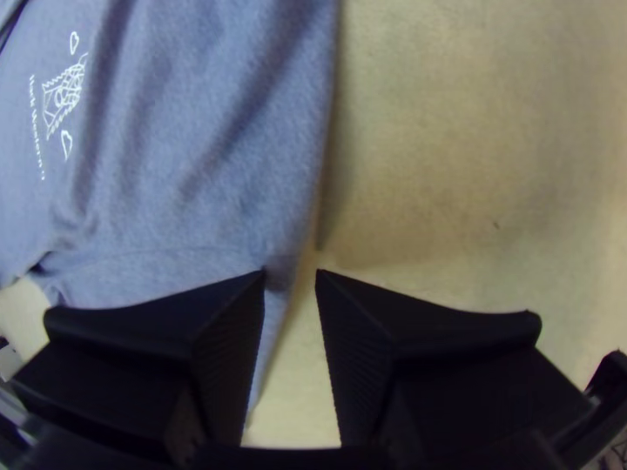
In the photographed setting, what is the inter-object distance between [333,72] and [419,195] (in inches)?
2.23

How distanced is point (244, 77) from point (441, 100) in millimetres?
74

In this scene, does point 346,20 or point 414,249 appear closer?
point 346,20

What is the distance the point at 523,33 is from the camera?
0.08 meters

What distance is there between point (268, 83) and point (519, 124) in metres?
0.10

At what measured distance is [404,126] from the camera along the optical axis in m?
0.10

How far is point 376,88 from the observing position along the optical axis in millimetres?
99

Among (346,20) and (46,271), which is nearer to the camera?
(346,20)

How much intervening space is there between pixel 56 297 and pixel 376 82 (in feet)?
0.85

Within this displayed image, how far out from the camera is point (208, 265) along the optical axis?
0.13 metres

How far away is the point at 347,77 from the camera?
0.327 ft

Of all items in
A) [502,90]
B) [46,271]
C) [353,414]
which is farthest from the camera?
[46,271]

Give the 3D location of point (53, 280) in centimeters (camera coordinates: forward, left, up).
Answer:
(16.2, 19.5, -4.3)

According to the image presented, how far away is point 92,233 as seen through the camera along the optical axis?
0.449 feet

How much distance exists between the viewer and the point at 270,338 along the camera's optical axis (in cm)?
14.1

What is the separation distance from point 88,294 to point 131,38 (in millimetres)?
160

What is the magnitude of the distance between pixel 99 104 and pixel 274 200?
10.8 centimetres

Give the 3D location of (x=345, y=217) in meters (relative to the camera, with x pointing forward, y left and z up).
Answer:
(0.117, -0.012, 0.007)

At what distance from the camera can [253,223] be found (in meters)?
0.12

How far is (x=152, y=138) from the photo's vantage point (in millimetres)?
115

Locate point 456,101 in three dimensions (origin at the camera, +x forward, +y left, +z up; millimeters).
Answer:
(95, -55, 48)

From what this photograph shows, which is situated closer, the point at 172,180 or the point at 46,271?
the point at 172,180

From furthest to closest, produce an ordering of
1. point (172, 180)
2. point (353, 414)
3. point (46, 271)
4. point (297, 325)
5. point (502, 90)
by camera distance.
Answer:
point (46, 271) > point (297, 325) > point (172, 180) > point (502, 90) > point (353, 414)
